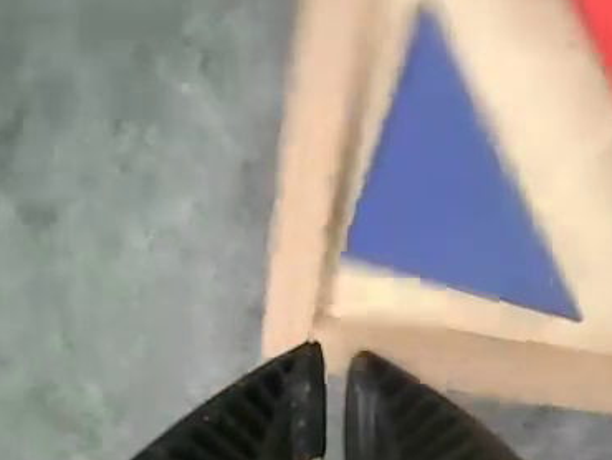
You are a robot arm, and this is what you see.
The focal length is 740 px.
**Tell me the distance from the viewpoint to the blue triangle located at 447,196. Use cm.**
Its depth is about 14.4 cm.

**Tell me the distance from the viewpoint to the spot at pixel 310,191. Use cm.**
Its depth is about 14.2 cm.

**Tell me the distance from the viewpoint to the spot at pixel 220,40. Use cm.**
Its depth is about 13.9 cm.

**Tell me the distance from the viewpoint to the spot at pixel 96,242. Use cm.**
Its depth is about 15.9 cm.

